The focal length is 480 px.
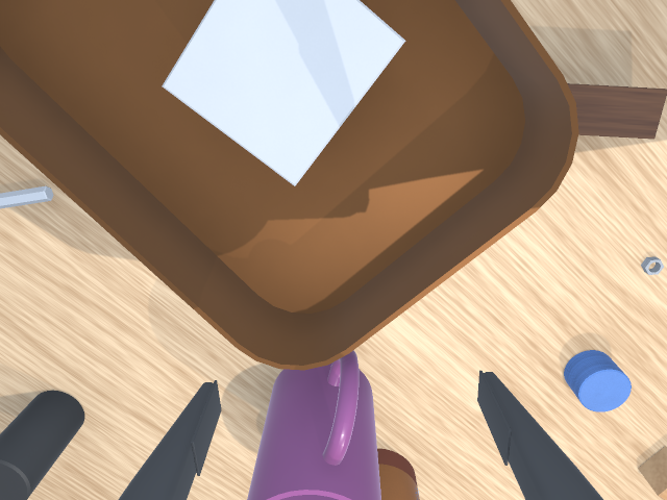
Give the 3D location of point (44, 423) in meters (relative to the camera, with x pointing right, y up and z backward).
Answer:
(-0.187, -0.112, -0.311)

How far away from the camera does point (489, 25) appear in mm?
228

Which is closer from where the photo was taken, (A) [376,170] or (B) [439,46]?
(B) [439,46]

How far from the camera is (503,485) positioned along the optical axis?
0.360 meters

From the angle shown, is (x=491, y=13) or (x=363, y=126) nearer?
(x=491, y=13)

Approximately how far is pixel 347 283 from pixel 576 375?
0.518 feet

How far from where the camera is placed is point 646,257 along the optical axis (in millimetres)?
293

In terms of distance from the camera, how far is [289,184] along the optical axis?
0.280m

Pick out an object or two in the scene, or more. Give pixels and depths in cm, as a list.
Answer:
- mug (306, 433): 25.4 cm
- box (282, 73): 18.1 cm
- cylinder (597, 381): 29.9 cm
- block (618, 110): 23.4 cm
- nut (655, 269): 29.4 cm
- bin (354, 211): 28.5 cm

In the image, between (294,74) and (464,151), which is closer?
(294,74)

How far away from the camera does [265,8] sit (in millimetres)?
173

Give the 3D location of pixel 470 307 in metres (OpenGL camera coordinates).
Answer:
(0.088, -0.037, -0.309)

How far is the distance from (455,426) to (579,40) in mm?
255

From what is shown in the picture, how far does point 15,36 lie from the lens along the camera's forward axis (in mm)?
256

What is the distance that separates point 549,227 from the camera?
289mm

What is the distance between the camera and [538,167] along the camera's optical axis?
0.784ft

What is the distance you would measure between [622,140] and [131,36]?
27.4cm

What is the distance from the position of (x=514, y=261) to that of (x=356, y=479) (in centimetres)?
15.8
